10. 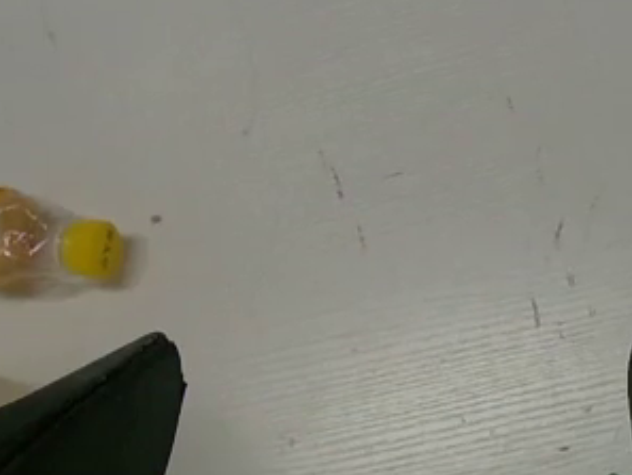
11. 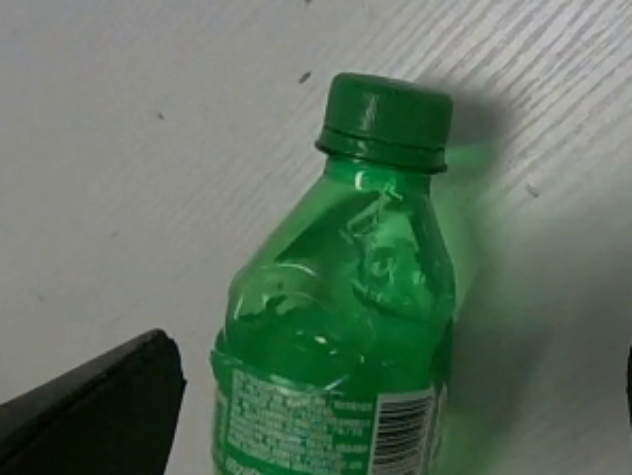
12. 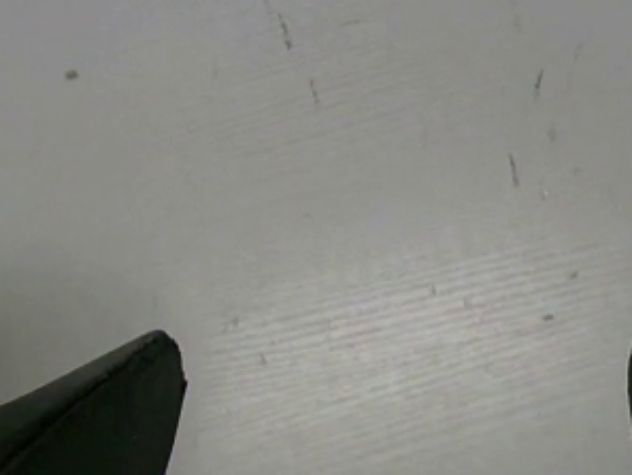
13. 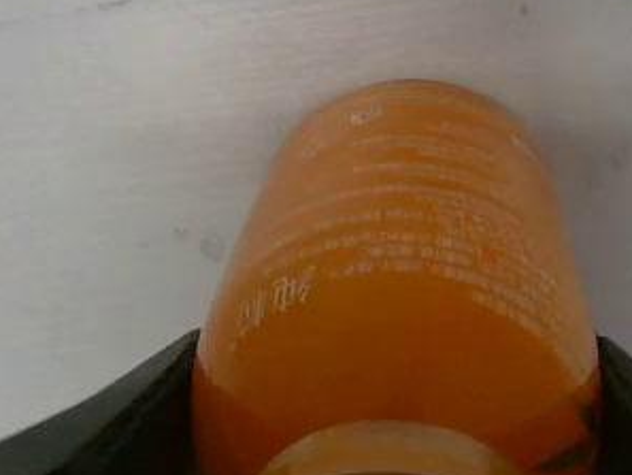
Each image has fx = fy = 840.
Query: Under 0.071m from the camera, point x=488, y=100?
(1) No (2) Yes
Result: (1) No
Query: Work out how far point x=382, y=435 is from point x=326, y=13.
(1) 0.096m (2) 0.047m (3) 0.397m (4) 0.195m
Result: (1) 0.096m
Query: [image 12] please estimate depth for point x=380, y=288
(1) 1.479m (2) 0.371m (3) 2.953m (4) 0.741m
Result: (2) 0.371m
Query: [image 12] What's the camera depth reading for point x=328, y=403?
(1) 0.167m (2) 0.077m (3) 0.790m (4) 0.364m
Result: (4) 0.364m
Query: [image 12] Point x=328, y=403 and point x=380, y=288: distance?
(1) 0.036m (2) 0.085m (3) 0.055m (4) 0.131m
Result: (3) 0.055m
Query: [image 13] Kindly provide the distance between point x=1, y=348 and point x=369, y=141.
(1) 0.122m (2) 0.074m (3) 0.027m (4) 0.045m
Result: (1) 0.122m
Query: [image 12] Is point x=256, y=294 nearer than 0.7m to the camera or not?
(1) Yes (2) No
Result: (1) Yes
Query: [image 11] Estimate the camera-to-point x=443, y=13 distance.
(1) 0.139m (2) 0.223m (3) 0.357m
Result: (2) 0.223m
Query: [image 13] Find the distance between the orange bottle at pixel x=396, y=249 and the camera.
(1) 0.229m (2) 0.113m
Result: (2) 0.113m
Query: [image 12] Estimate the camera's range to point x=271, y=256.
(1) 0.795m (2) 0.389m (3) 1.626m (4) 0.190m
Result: (2) 0.389m
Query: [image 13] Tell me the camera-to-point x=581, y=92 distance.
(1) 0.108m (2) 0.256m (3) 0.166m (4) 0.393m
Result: (3) 0.166m
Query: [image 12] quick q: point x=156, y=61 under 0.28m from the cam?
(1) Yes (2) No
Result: (2) No
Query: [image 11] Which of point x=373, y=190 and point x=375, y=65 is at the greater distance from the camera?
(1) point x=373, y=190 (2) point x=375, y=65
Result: (2) point x=375, y=65
